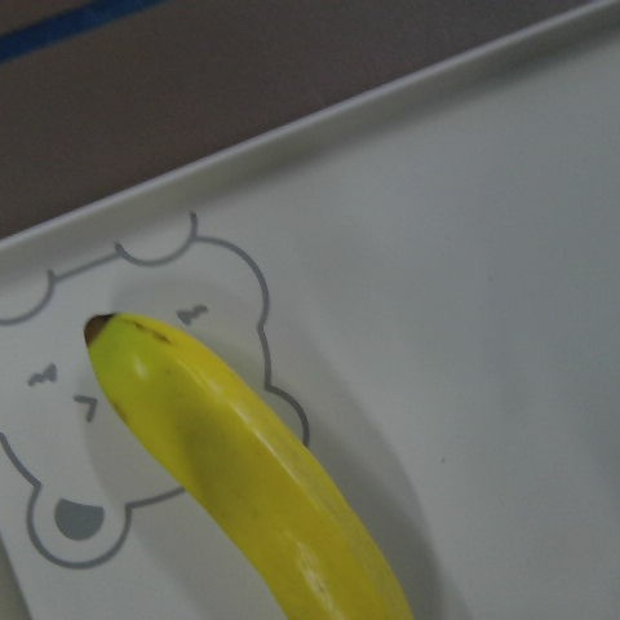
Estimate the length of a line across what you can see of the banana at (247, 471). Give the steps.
Physical size ≈ 3.2 cm
Opposite edges: (204, 508), (292, 434)
Apparent size = sqrt((292 - 204)^2 + (508 - 434)^2) = 115 px
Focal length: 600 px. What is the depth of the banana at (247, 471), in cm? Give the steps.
Distance from the camera = focal length * physical size / apparent size = 600 * 3.2 / 115 = 16.7 cm
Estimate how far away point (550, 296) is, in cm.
21.0
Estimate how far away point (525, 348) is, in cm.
20.8
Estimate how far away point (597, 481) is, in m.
0.205
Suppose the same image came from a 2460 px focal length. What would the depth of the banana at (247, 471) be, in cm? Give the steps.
Distance from the camera = focal length * physical size / apparent size = 2460 * 3.2 / 115 = 68.5 cm
